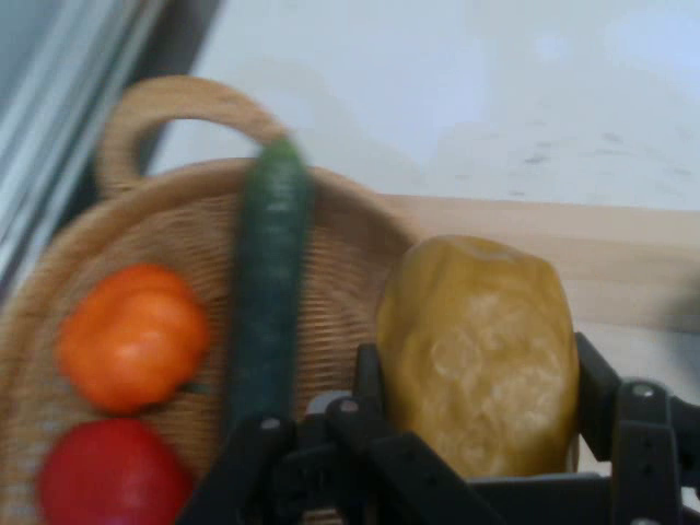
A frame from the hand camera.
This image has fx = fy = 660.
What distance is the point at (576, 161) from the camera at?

~39.5 cm.

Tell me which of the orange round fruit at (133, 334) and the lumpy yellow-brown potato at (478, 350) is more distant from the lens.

The orange round fruit.

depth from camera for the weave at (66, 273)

~36.9 cm.

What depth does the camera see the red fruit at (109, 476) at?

~31.4 cm.

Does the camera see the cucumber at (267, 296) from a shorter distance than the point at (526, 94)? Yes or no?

Yes.

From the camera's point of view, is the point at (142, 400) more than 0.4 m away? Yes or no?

No.

